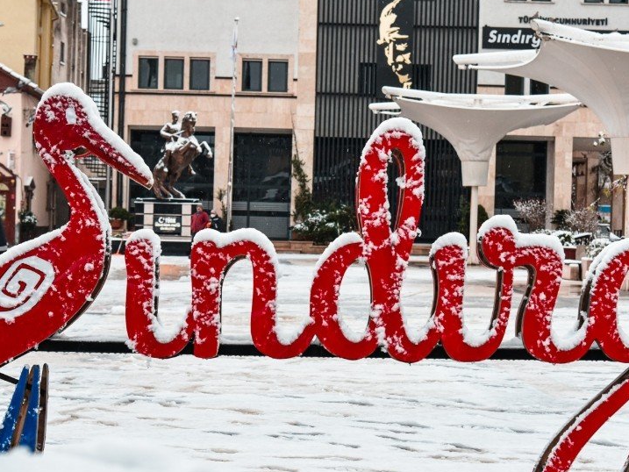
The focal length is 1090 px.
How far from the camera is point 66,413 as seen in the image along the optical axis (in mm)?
7579

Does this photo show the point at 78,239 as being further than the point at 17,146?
No

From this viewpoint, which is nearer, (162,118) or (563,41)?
(563,41)

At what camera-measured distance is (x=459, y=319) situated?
4.36m

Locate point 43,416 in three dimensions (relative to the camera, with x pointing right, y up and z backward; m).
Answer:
(-1.10, -0.73, -4.43)

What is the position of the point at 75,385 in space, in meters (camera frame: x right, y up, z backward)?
(-1.97, -1.23, -9.01)

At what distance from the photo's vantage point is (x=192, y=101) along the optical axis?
4234 centimetres

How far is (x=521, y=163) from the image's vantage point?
43276 millimetres

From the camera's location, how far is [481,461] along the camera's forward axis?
642 centimetres

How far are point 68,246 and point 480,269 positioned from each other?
26.5 metres

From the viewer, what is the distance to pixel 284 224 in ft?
143

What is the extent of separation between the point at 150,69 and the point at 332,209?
368 inches

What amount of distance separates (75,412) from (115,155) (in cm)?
373

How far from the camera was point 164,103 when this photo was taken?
42304mm

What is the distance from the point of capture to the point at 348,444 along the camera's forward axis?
680 cm

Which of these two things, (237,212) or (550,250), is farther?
(237,212)

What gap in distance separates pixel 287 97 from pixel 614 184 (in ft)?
55.1

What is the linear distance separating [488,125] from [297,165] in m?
14.4

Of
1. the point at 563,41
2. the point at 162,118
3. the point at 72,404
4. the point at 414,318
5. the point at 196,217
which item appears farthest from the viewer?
the point at 162,118

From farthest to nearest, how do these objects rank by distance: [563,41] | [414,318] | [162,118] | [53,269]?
[162,118] → [563,41] → [414,318] → [53,269]

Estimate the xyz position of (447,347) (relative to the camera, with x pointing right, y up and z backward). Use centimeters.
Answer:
(54, -45, -436)

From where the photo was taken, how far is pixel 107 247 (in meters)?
4.27

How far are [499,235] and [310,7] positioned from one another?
1535 inches
